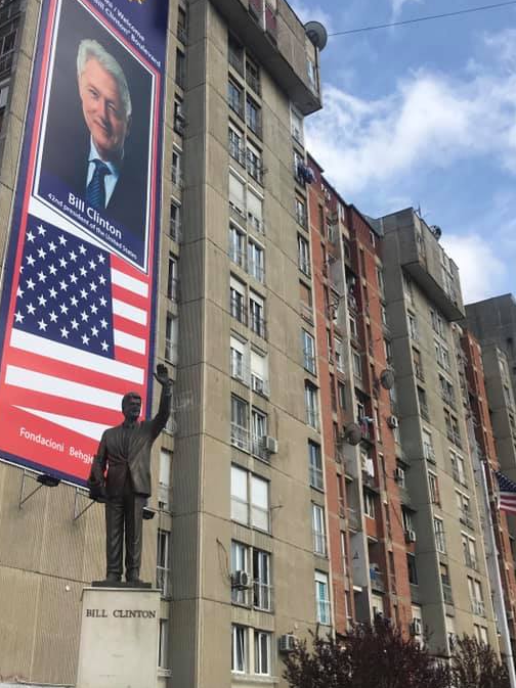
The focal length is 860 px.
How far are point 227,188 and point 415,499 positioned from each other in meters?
25.9

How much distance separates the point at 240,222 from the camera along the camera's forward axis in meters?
44.2

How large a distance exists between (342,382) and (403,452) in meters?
9.69

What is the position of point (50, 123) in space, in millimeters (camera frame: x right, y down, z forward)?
(-8295, -8849, 34189)

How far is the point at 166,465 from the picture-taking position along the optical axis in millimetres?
35743

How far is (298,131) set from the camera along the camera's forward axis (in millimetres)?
55189

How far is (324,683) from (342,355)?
23684mm

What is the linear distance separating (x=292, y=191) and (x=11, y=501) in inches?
1150

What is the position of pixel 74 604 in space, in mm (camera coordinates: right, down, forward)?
(-6150, 8731, 28988)

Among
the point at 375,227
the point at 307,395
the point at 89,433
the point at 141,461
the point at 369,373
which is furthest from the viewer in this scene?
the point at 375,227

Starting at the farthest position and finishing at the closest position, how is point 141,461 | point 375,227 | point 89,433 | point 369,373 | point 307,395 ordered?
point 375,227 > point 369,373 > point 307,395 > point 89,433 > point 141,461

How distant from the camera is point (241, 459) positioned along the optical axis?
125 feet

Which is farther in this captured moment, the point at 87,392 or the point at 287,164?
the point at 287,164

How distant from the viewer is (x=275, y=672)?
36.3 metres

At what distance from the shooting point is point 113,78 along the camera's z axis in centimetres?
3854

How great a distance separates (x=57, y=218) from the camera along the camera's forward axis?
33.0 metres

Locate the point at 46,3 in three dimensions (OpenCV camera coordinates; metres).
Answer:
(-8.93, -14.40, 35.95)

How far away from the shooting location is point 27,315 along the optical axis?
99.4 feet

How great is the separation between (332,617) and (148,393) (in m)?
15.8

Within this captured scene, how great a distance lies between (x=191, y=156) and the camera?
141 feet

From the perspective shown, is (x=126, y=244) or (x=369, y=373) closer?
(x=126, y=244)

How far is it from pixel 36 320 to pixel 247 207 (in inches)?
705

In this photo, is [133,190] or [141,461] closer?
[141,461]
